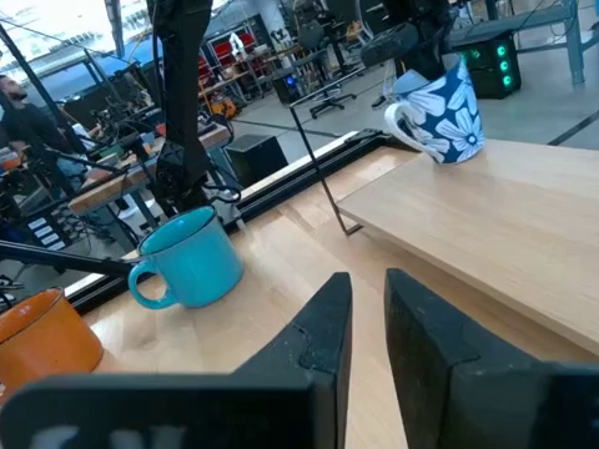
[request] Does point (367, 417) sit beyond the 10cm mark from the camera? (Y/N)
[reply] Y
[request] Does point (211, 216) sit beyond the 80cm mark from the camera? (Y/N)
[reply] N
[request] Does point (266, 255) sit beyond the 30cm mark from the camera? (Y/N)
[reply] Y
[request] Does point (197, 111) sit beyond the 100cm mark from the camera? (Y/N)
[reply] N
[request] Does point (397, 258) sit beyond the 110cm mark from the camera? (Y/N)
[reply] N
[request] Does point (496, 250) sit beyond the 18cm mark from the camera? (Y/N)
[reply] Y
